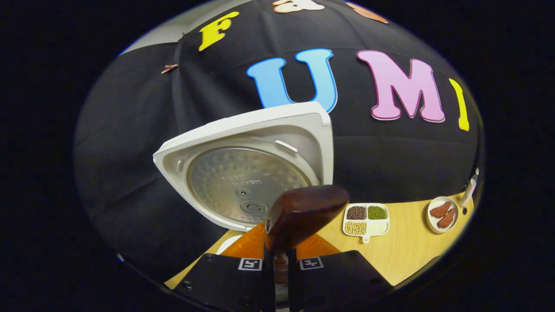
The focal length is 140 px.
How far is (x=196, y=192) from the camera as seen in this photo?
0.195 meters

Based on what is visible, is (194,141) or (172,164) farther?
(172,164)

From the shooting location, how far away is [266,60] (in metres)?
0.390

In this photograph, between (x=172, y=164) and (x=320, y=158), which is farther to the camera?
(x=172, y=164)

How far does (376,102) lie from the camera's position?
340mm

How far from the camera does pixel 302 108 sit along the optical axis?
10.9 centimetres

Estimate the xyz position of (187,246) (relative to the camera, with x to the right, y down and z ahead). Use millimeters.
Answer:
(-674, 724, 648)

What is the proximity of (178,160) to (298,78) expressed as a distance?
453 mm

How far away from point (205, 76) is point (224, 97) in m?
0.168

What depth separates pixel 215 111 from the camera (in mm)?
527

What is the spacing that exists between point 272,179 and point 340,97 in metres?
0.402

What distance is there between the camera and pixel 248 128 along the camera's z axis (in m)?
0.113

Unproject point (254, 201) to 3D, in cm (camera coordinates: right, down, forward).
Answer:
(-3.4, 6.6, 18.6)

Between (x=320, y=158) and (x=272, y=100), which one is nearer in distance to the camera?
(x=320, y=158)

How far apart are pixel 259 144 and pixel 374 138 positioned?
0.452 metres

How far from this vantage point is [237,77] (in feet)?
1.452

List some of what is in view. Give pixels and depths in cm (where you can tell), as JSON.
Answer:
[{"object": "dish", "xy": [442, 214]}, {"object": "table", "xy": [403, 251]}, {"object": "dark brown bowl", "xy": [303, 214], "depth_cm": 5.5}, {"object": "white divided tray", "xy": [366, 221], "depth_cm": 33.6}]

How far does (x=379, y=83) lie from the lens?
30.0 cm
